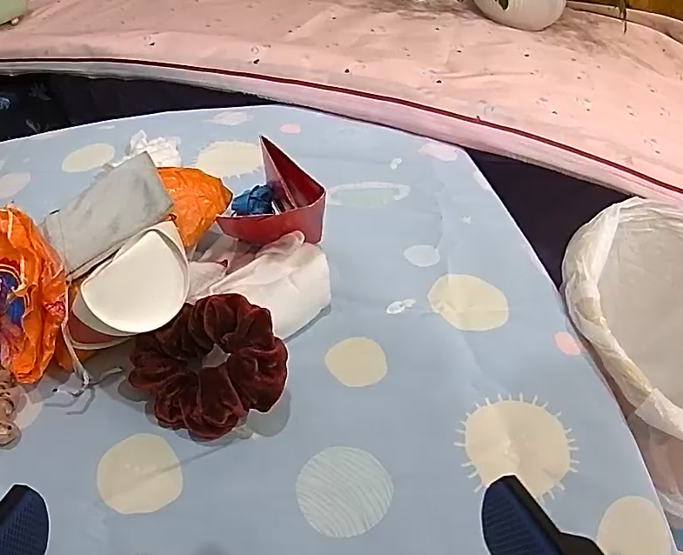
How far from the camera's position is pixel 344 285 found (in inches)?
13.62

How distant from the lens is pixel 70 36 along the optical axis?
23.96 inches

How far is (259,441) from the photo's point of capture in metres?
0.258

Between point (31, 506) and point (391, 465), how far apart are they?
194 mm

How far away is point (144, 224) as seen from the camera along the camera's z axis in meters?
0.281

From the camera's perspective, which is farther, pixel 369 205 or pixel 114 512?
pixel 369 205

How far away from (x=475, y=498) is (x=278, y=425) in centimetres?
10.7

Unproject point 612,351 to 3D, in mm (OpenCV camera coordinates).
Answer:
(168, 41, 297)

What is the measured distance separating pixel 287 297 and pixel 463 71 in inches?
15.92

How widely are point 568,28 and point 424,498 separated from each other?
875 millimetres

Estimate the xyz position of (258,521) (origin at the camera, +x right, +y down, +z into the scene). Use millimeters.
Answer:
(-36, 112, 226)

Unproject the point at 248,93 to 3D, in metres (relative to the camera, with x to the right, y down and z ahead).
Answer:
(-0.095, -0.200, 0.549)

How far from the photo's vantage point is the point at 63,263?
279mm

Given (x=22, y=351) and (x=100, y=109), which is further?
(x=100, y=109)

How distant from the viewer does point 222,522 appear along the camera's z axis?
22.4cm

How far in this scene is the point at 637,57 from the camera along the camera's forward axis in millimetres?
751

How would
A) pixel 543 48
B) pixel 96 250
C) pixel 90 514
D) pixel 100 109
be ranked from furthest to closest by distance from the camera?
1. pixel 100 109
2. pixel 543 48
3. pixel 96 250
4. pixel 90 514

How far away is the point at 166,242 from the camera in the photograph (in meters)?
0.226

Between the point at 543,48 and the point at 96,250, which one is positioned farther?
the point at 543,48

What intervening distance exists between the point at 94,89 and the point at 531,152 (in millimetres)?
643

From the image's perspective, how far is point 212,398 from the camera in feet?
0.779

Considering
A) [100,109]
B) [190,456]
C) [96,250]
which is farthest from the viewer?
[100,109]

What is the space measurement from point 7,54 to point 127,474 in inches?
27.45
